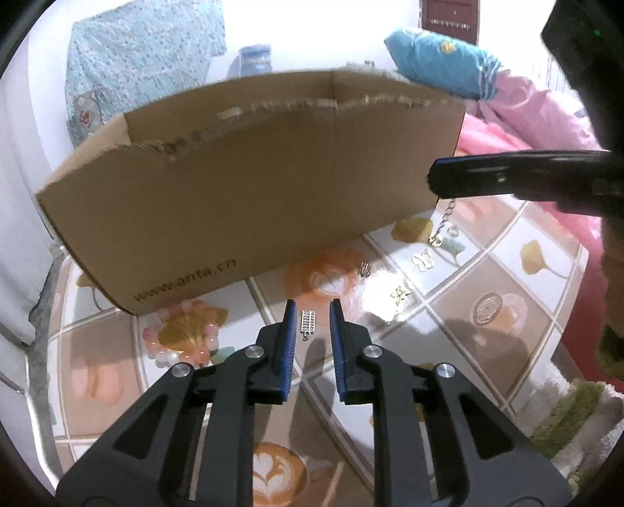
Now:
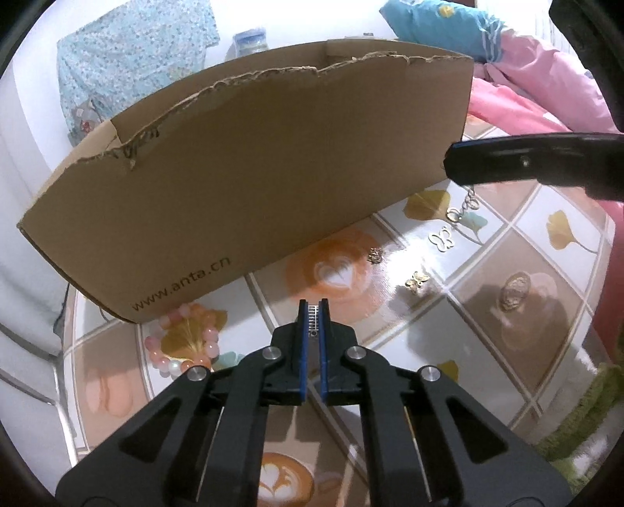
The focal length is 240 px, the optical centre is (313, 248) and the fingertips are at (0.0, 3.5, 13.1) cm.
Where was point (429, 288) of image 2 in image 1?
[411, 301]
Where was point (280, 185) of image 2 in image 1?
[290, 201]
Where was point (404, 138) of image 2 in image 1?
[397, 170]
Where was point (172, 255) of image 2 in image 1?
[185, 250]
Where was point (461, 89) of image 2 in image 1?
[452, 132]
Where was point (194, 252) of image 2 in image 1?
[203, 251]
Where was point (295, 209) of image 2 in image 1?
[299, 222]
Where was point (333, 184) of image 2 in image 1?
[333, 204]
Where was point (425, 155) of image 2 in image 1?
[414, 187]
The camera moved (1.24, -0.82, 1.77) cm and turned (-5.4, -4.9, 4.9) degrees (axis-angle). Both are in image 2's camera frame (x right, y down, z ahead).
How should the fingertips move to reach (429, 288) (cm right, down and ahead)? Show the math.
In image 1: (411, 301)
Lens distortion: small
With the camera's turn undone = (411, 301) rotated by (5.4, 4.9, -4.9) degrees = (438, 270)
Shift in y = 270 − 288 = -18 px
Pixels from centre = 270 − 248 = 22 px
Depth = (focal length × move down − pixels from centre × move ahead) ÷ shift = (240 × (-0.82) − 22 × 1.77) ÷ (-18) = (-196.8 − 38.94) ÷ (-18) = -235.74 ÷ (-18) = 13.1 cm
Right of the camera ≈ 7.0 cm
Down from the camera ≈ 2.4 cm
From the fingertips = (right, down, depth) − fingertips = (7.0, 2.4, 13.1) − (0.0, 3.5, 13.1) = (7.0, -1.1, 0.0) cm
If I closed now, would that point be between the fingertips? no
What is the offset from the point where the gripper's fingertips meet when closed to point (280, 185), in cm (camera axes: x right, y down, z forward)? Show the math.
In image 1: (290, 201)
Lens distortion: small
With the camera's turn undone = (290, 201) rotated by (5.4, 4.9, -4.9) degrees = (305, 179)
Shift in x = 305 − 280 = 25 px
Pixels from centre = 305 − 313 = -8 px
Depth = (focal length × move right − pixels from centre × move ahead) ÷ shift = (240 × 1.24 − (-8) × 1.77) ÷ 25 = (297.6 − (-14.16)) ÷ 25 = 311.76 ÷ 25 = 12.5 cm
Right of the camera = (x − centre x) × depth ÷ focal length = (280 − 313) × 12.5 ÷ 240 = -1.7 cm
Down from the camera = (y − centre y) × depth ÷ focal length = (185 − 248) × 12.5 ÷ 240 = -3.3 cm
From the fingertips = (right, down, depth) − fingertips = (-1.7, -3.3, 12.5) − (0.0, 3.5, 13.1) = (-1.7, -6.8, -0.6) cm
If I closed now, would that point be between the fingertips? no
